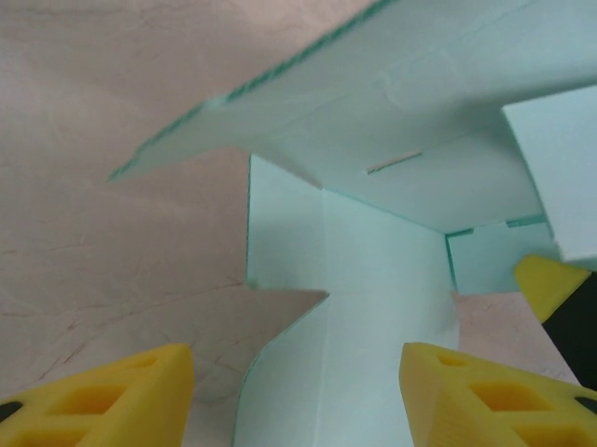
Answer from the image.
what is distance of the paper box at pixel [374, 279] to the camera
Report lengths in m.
0.158
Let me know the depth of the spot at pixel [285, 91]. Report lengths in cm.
7.3
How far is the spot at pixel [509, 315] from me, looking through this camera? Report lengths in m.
0.361
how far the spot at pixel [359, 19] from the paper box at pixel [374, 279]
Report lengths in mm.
116
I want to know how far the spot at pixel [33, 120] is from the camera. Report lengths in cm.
15.1
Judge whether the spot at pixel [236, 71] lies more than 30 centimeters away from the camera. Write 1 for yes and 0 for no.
0
